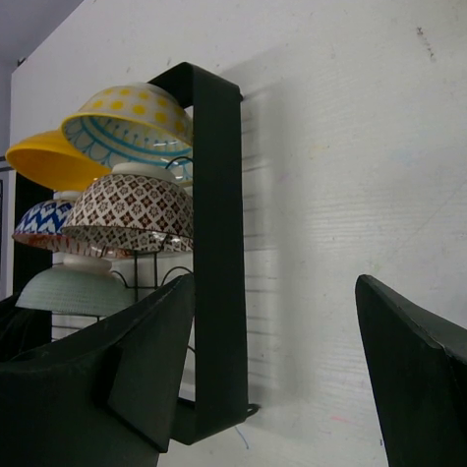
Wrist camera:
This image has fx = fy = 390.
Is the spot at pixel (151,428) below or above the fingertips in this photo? The spot at pixel (151,428) appears below the fingertips in the photo.
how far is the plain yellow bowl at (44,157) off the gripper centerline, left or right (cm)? Around 24.0 centimetres left.
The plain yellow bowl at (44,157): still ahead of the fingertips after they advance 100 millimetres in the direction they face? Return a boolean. True
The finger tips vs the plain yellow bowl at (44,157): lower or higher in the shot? The finger tips are lower in the shot.
